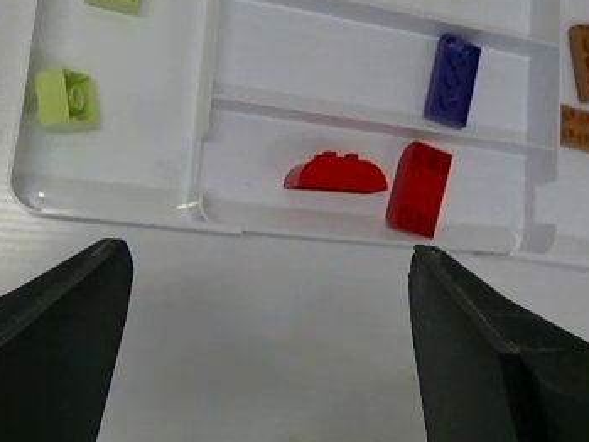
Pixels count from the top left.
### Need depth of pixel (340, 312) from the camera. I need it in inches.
18.3 in

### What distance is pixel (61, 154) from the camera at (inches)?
15.9 in

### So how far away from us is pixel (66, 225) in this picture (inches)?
16.0 in

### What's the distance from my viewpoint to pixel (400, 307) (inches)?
19.0 in

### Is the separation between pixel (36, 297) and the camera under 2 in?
nope

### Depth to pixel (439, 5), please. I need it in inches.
19.7 in

